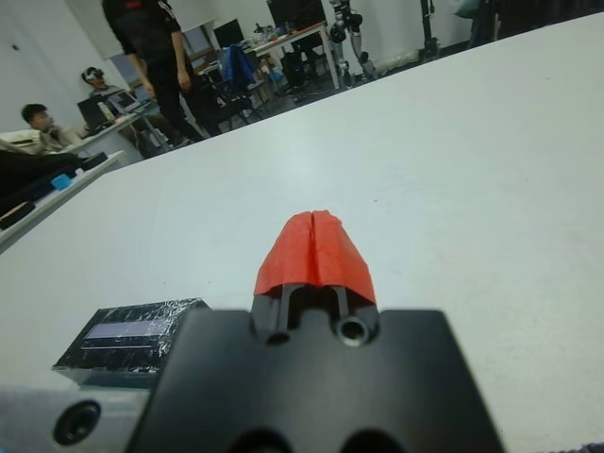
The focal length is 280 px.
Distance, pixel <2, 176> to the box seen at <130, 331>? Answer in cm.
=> 117.6 cm
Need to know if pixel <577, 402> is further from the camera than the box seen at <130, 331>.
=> no
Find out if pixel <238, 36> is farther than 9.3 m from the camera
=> no
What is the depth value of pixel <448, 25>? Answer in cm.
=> 259.1 cm
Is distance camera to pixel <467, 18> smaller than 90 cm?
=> no
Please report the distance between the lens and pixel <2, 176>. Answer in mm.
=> 902 mm
